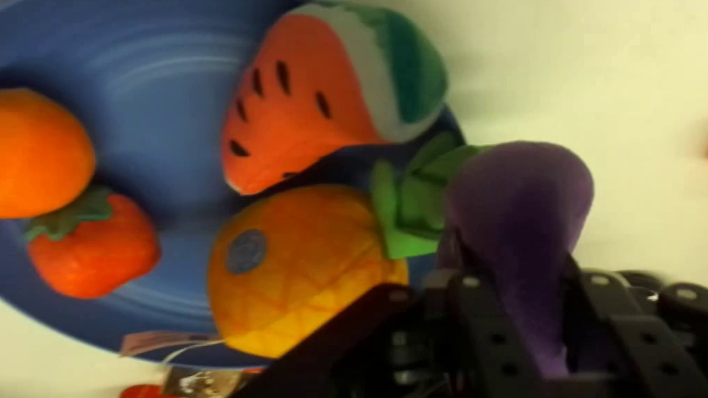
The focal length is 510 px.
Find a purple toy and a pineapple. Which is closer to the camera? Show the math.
Purple toy: at (526, 205), depth ≈ 14.5 cm
Pineapple: at (295, 267), depth ≈ 22.4 cm
Depths: 14.5 < 22.4
Closer: purple toy
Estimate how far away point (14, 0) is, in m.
0.178
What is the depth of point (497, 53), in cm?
24.9
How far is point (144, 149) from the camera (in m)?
0.253
